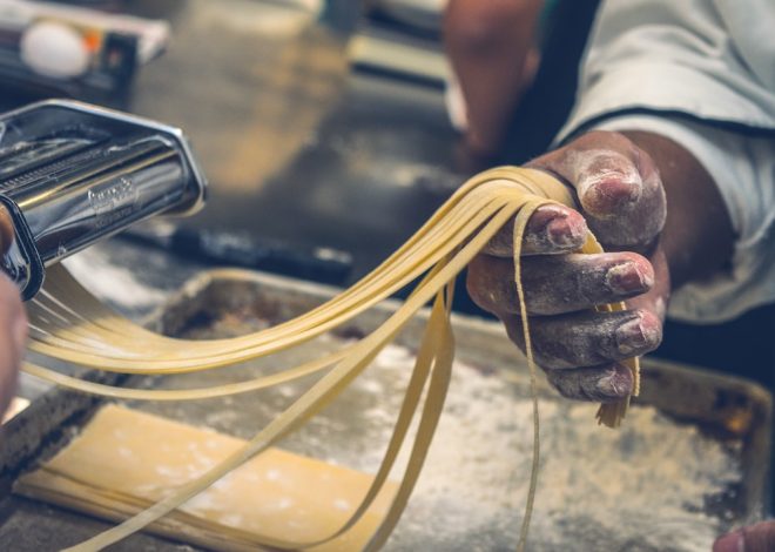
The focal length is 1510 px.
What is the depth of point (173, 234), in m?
0.871
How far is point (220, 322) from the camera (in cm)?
75.5
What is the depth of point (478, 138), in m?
1.271
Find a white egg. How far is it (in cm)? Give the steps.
Pixel: (54, 51)
Edge pixels: (21, 36), (88, 65)
Size in pixels = √((88 - 21)² + (65 - 36)²) = 73 px
Real size ≈ 5.2 cm
Distance from the camera = focal length × real size / size in pixels = 1510 × 5.2 / 73 = 107.6 cm
